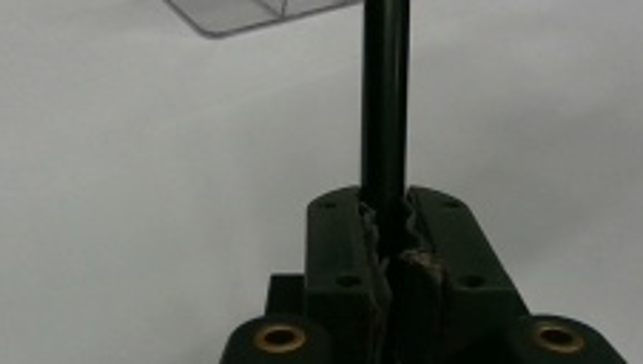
**Question:** Which is further into the scene, the rod or the spot at pixel (459, 356)?
**Answer:** rod

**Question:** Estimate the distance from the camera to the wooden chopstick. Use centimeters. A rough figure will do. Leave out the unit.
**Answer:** Not in the image.

